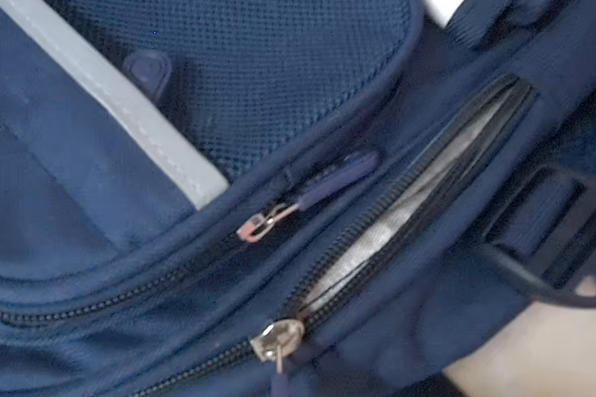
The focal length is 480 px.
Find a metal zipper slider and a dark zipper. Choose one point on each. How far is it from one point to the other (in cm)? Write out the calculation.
Metal zipper slider: at (354, 167), depth ≈ 11.9 cm
Dark zipper: at (235, 354), depth ≈ 12.4 cm
Offset in the image plane ≈ 5.3 cm
Depth offset = 12.4 - 11.9 = 0.5 cm
Distance = √(offset in the image plane² + depth offset²) = √(5.3² + 0.5²) = 5.3 cm
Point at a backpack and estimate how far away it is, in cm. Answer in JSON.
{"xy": [98, 140], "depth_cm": 11.4}
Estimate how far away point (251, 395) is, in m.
0.130
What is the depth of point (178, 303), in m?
0.118
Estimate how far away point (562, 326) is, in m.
0.153
